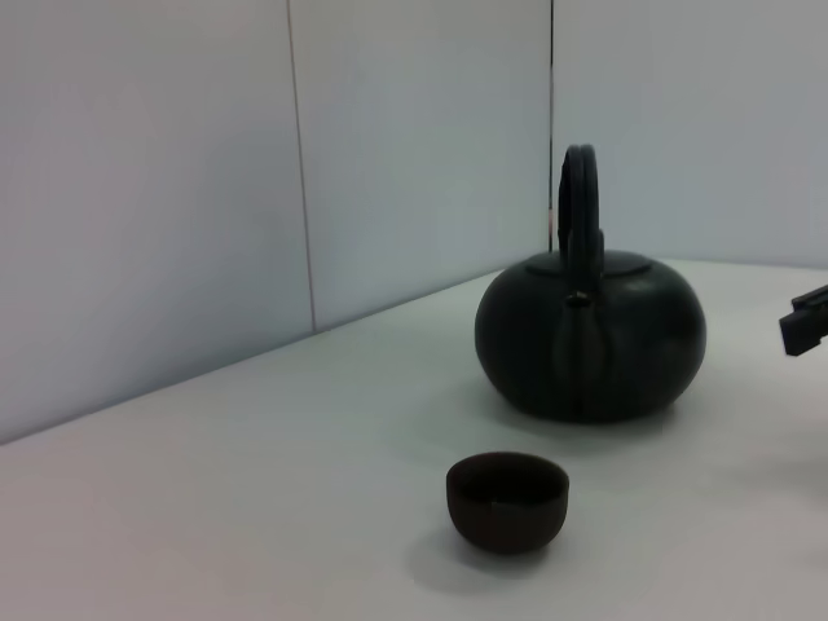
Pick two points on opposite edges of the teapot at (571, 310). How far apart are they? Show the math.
Real size ≈ 11.5 cm
Endpoints: (485, 371), (645, 258)
Apparent size = √((645 − 485)² + (371 − 258)²) = 196 px
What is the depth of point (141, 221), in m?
0.54
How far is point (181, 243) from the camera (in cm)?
56.6
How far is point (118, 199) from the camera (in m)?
0.52
